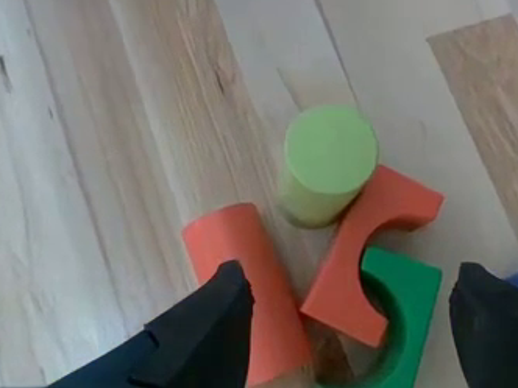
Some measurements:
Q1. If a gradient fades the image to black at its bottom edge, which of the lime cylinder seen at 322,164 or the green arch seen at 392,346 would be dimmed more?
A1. the green arch

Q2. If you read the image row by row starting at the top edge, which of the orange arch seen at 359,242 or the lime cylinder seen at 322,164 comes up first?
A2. the lime cylinder

